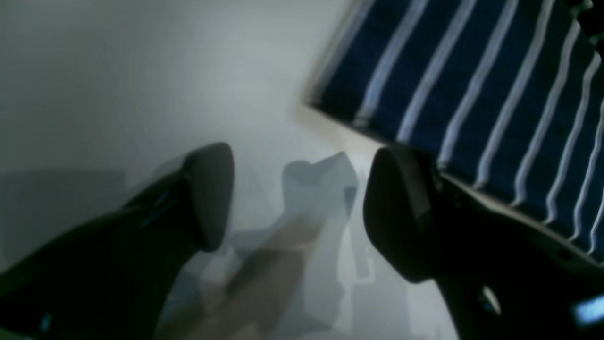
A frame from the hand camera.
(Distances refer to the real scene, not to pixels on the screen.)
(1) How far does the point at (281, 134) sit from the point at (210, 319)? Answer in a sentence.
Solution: The 3D distance between the point at (210, 319) and the point at (281, 134) comes to 9.2 centimeters.
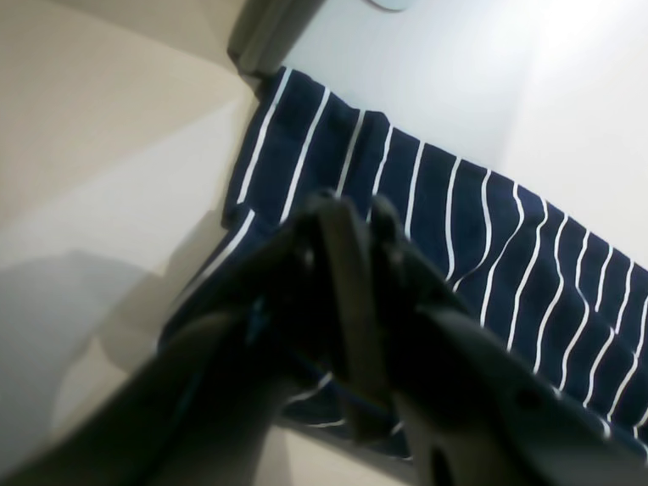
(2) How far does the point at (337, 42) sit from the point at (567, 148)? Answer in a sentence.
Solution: The 3D distance between the point at (567, 148) and the point at (337, 42) comes to 19.5 centimeters.
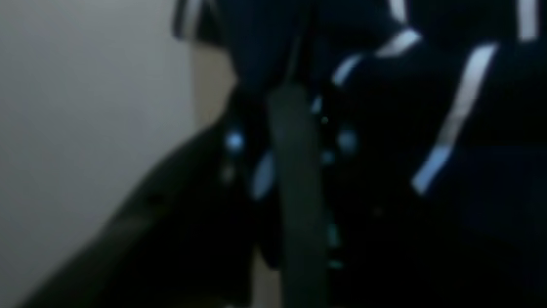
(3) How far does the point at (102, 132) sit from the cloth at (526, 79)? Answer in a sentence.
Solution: The 3D distance between the cloth at (526, 79) and the point at (102, 132) comes to 12.7 centimeters.
